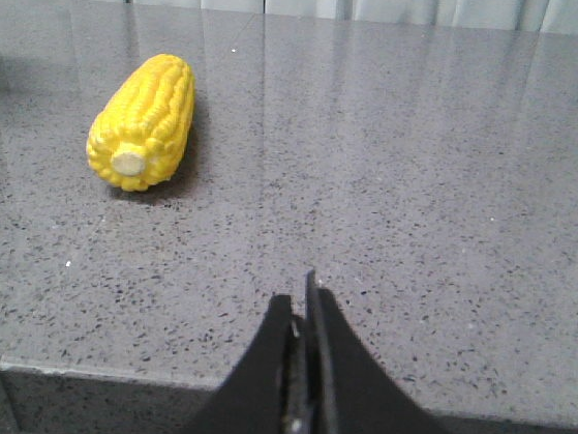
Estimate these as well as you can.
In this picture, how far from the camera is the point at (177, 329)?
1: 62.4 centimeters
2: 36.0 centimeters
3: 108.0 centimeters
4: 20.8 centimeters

4

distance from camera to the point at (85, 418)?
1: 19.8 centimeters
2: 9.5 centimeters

1

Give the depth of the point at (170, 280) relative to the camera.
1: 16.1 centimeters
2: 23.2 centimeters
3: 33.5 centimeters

2

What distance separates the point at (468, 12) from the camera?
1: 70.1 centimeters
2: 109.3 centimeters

1

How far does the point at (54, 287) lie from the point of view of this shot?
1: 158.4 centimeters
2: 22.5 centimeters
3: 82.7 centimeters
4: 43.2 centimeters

2

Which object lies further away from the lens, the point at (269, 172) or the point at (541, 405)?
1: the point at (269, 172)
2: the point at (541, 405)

1

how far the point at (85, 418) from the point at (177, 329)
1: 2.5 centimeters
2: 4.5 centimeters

2

